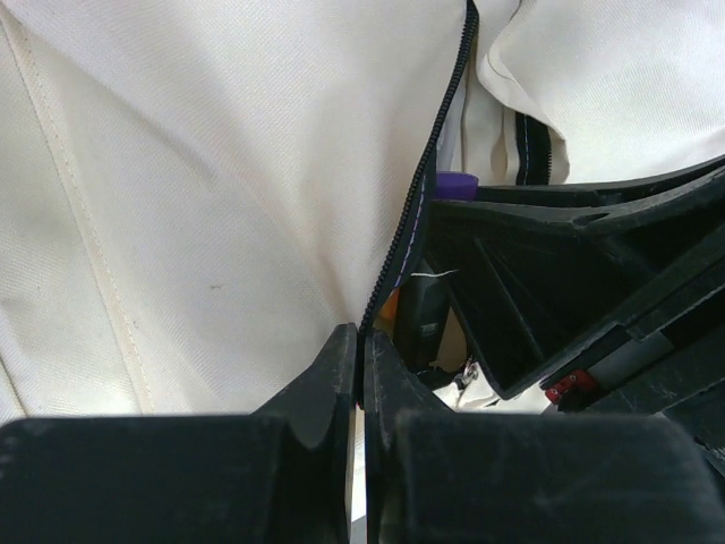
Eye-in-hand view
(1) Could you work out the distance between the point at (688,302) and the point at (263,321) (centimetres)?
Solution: Roughly 16.9 centimetres in a straight line.
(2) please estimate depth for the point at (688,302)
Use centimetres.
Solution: Close to 11.9 centimetres.
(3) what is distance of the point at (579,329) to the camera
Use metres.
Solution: 0.148 metres or so.
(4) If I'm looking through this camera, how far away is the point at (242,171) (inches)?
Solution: The depth is 8.1 inches.
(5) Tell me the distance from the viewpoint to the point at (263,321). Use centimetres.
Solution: The camera is 22.9 centimetres from the point at (263,321).
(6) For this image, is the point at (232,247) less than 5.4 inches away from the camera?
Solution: no
